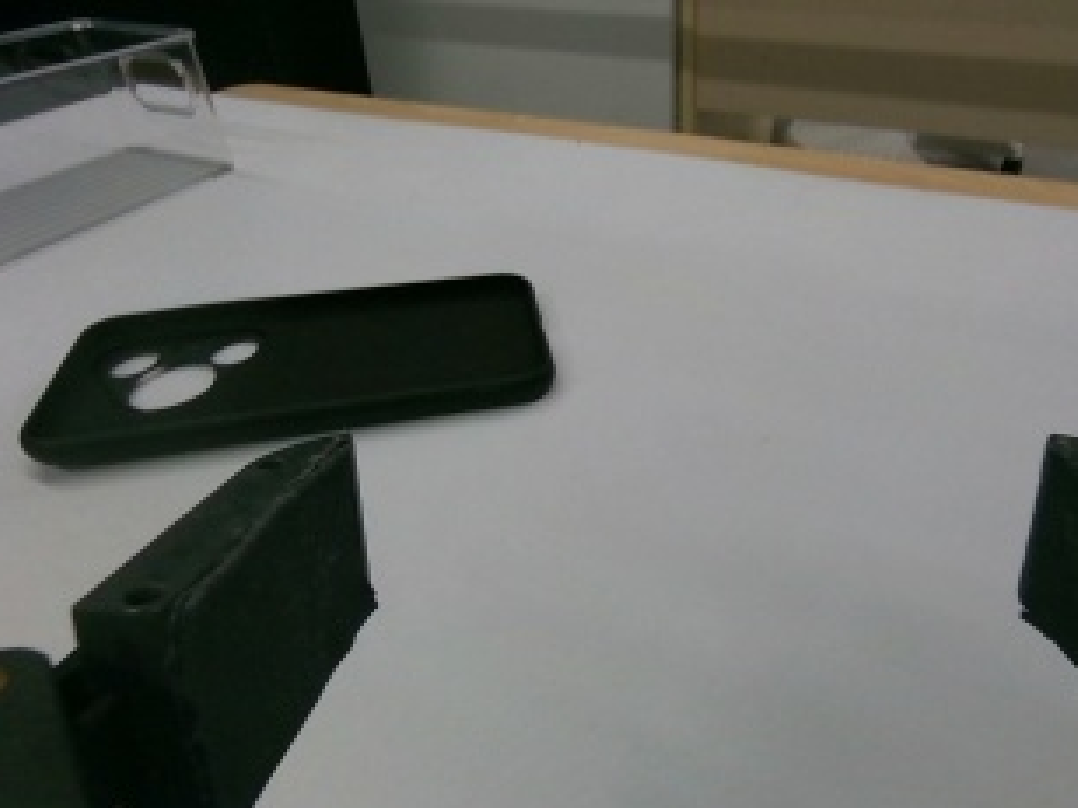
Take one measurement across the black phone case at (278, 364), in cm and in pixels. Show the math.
True size ≈ 17.2 cm
Endpoints: (40, 399), (539, 328)
Apparent size = √((539 - 40)² + (399 - 328)²) = 504 px
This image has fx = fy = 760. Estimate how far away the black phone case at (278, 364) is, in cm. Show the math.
Distance = focal length · true size / apparent size = 760 · 17.2 / 504 = 25.9 cm
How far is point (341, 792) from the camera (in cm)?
15.4
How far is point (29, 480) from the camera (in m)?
0.235
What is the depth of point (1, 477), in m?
0.236
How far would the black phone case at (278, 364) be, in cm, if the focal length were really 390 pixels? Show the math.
Distance = focal length · true size / apparent size = 390 · 17.2 / 504 = 13.3 cm
